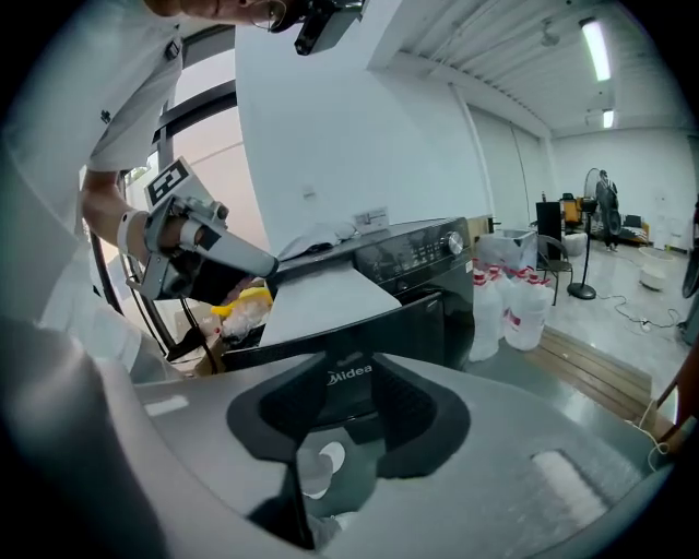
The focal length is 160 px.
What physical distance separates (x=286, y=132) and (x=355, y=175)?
61.9cm

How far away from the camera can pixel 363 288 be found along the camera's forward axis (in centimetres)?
23.0

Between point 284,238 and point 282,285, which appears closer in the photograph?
point 282,285

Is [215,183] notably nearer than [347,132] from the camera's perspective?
No

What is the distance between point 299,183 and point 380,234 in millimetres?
876

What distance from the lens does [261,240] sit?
136.6cm

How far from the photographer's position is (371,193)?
3.914 feet

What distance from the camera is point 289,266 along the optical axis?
0.364 meters

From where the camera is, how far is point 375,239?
1.353ft

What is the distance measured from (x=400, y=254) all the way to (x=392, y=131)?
1.396 m

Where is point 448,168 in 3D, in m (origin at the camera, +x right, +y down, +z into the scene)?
(0.974, -1.027, 1.286)

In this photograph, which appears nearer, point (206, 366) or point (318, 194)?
point (206, 366)

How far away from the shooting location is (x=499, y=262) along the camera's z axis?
4.096ft

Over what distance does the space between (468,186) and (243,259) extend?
2043 millimetres

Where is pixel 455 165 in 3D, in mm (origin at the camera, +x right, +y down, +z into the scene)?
(1087, -1098, 1299)

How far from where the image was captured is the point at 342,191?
1146mm

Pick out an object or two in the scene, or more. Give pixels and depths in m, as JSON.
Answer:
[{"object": "dark control panel", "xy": [419, 250], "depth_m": 0.394}]

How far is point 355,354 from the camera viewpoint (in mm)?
144
